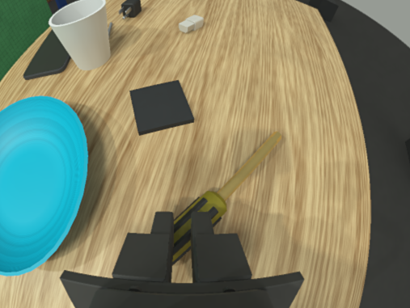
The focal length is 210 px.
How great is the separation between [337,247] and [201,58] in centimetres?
25.8

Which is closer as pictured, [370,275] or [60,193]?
[60,193]

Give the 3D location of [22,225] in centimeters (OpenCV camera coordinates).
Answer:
(-16.3, 6.4, 12.9)

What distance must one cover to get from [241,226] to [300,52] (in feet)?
0.900

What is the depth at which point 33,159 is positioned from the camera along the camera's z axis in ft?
0.514

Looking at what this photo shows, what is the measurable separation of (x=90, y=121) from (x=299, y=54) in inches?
11.93

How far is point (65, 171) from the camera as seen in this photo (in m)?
0.155

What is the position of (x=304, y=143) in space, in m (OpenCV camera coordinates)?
(0.105, -0.012, 0.205)

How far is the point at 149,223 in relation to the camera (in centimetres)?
15.4

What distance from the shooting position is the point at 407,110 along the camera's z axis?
153.1 cm

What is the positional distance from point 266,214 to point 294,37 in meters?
0.301

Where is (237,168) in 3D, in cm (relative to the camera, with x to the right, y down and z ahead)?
(2.9, 1.3, 18.3)

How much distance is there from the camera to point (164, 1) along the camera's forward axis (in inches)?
12.27

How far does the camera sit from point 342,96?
25.1 cm

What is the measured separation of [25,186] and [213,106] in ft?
0.673

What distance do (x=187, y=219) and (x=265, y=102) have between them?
0.154 m

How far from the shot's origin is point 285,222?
16.7 centimetres

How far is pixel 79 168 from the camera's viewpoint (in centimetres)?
14.4

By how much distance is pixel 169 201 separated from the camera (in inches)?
6.44
